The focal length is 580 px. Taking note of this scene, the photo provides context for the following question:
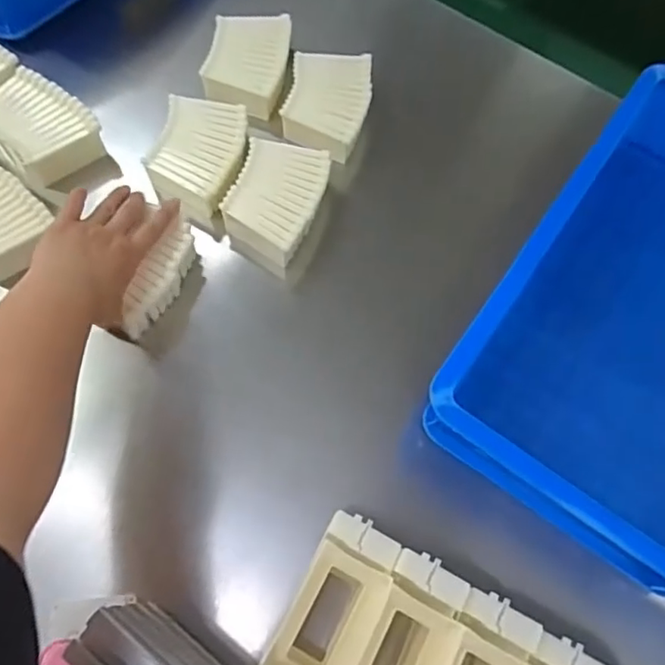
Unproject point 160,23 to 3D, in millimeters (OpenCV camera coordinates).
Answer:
(-230, -412, 770)

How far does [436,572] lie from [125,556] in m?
0.28

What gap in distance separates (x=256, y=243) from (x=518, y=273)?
0.24 metres

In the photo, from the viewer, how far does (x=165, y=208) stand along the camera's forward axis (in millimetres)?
513

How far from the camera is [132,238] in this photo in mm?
479

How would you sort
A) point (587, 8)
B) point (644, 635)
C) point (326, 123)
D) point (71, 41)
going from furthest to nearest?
point (587, 8), point (71, 41), point (326, 123), point (644, 635)

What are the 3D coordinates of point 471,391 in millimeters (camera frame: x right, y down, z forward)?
(121, 51, 502)

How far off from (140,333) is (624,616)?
1.557ft

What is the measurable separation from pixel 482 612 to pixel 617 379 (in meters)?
0.25

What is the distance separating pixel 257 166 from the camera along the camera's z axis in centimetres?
54.9

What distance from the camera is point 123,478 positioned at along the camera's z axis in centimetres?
51.2

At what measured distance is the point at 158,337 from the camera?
52.7 cm

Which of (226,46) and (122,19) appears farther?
(122,19)

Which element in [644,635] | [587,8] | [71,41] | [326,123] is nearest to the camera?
[644,635]

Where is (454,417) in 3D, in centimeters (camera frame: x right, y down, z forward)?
(8.5, 6.0, 40.4)

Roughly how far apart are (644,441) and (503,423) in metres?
0.12

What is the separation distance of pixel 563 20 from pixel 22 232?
2142 mm

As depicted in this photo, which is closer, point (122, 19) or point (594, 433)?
point (594, 433)

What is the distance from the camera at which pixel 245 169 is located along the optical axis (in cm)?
55.0

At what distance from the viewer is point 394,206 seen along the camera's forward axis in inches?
23.89

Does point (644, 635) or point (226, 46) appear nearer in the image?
point (644, 635)

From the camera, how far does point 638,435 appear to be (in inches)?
19.63

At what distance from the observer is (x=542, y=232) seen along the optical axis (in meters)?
0.46
